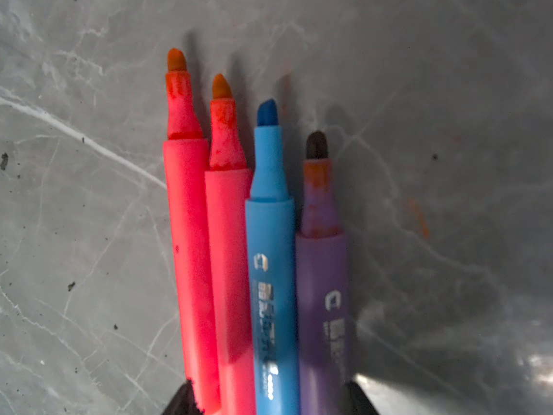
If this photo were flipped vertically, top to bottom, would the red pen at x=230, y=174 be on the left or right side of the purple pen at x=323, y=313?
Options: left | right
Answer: left
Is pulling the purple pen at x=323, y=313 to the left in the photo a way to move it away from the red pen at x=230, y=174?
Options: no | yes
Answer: no
